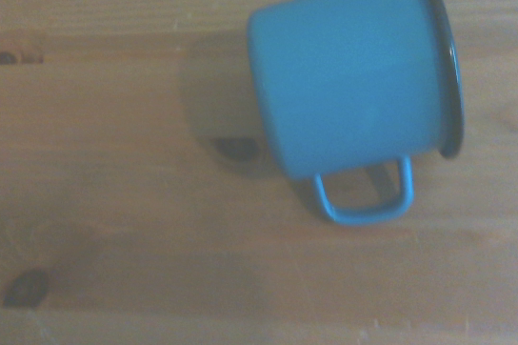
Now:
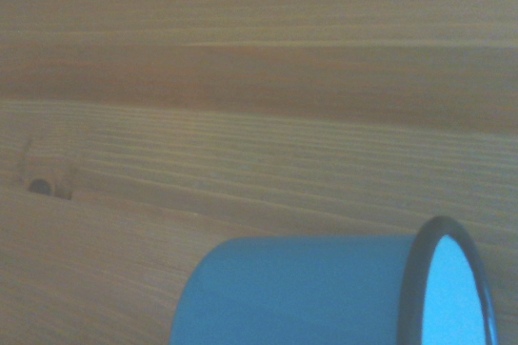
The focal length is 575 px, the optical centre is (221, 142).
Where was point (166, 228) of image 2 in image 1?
[152, 63]
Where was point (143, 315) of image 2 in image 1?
[144, 135]
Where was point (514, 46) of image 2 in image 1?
out of view
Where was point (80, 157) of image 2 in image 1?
[46, 25]
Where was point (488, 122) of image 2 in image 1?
out of view
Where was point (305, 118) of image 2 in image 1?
out of view
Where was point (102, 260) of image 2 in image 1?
[90, 103]
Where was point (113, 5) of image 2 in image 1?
out of view
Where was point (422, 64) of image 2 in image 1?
out of view
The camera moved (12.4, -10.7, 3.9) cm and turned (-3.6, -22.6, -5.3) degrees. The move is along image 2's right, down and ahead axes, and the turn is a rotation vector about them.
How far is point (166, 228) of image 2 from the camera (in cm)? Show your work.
Same point in image 1: (152, 63)
Lens distortion: small
Corrected for the turn = (152, 63) rotated by (3.6, 22.6, 5.3) degrees = (393, 27)
Shift in x = 393 − 166 = 227 px
Pixels from centre = 393 − 221 = 172 px
Depth = (focal length × move right − pixels from centre × move ahead) / shift = (575 × 12.4 − 172 × 3.9) / 227 = (7130 − 670.8) / 227 = 6459.2 / 227 = 28.5 cm
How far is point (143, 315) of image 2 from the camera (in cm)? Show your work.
Same point in image 1: (144, 135)
Lens distortion: small
Corrected for the turn = (144, 135) rotated by (3.6, 22.6, 5.3) degrees = (377, 101)
Shift in x = 377 − 143 = 234 px
Pixels from centre = 377 − 221 = 156 px
Depth = (focal length × move right − pixels from centre × move ahead) / shift = (575 × 12.4 − 156 × 3.9) / 234 = (7130 − 608.4) / 234 = 6521.6 / 234 = 27.9 cm
